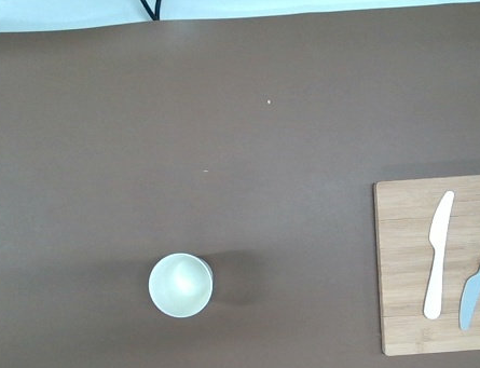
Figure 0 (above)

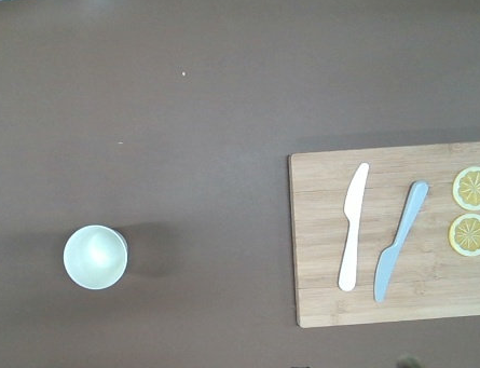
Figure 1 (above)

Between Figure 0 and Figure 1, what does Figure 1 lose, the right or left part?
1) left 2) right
1
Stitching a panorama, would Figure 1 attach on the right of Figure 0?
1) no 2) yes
2
